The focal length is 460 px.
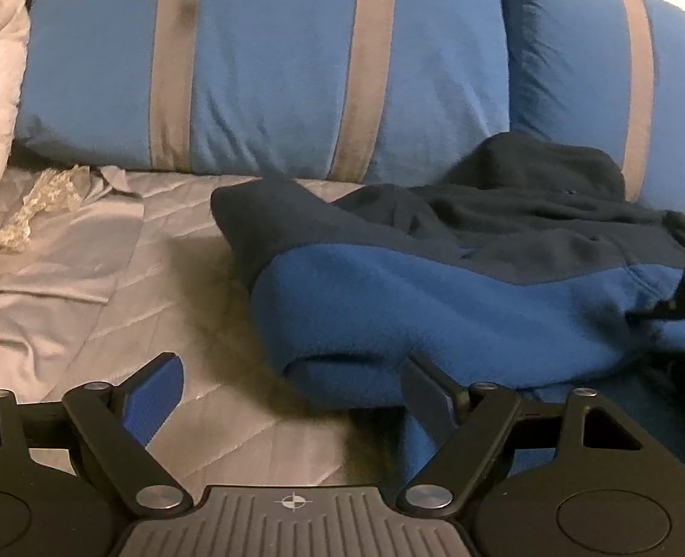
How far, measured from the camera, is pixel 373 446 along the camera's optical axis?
219 millimetres

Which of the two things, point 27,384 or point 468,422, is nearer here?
point 468,422

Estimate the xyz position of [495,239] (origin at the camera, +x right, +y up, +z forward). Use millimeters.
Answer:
(134, 33, 377)

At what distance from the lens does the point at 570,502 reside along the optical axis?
0.188 feet

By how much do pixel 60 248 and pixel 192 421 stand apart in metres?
0.21

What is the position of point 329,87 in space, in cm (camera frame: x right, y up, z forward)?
(-1.0, 18.3, 40.6)

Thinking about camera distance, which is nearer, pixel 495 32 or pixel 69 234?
pixel 69 234

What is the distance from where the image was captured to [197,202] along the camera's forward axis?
16.20 inches

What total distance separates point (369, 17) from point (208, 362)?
0.35m

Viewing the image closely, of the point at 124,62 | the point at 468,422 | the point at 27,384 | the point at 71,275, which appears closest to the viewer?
the point at 468,422

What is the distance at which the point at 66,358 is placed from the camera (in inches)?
9.34

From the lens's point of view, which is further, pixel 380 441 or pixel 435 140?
pixel 435 140

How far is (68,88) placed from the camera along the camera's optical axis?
34.4 centimetres

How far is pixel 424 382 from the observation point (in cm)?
11.4

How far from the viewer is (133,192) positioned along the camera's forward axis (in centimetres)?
38.9

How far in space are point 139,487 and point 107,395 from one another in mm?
37

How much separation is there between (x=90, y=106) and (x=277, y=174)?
20.5 cm

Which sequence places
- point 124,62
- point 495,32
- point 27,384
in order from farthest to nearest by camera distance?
1. point 495,32
2. point 124,62
3. point 27,384

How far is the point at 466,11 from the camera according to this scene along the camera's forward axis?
16.30 inches

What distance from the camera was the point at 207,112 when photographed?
1.298 feet

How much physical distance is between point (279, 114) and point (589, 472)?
409 millimetres

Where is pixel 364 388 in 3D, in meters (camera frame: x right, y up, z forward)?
(0.011, -0.052, 0.210)

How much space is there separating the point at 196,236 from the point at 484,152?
0.987 feet
